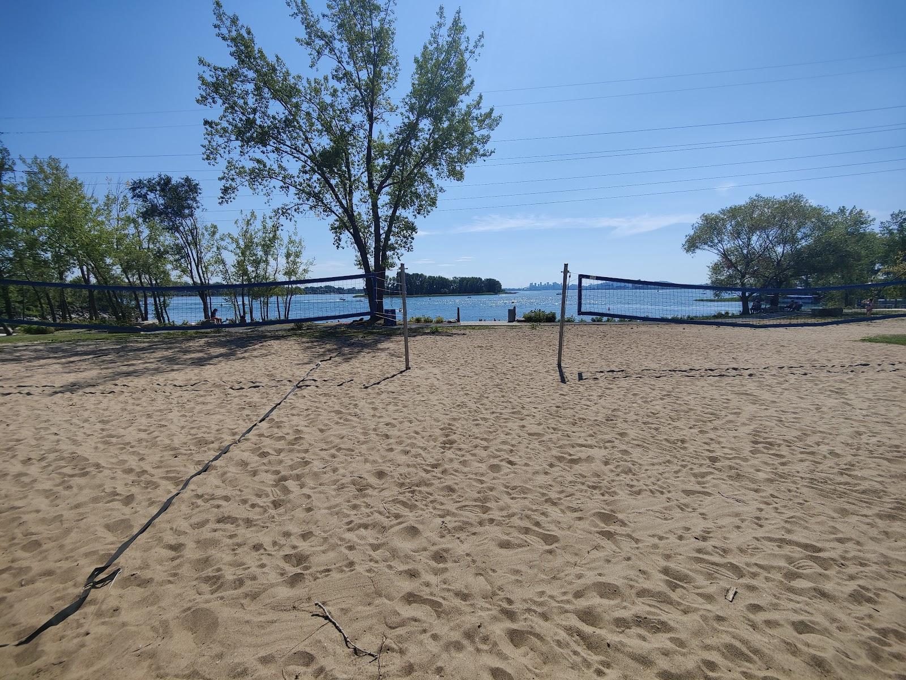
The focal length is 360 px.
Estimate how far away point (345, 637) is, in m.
1.859
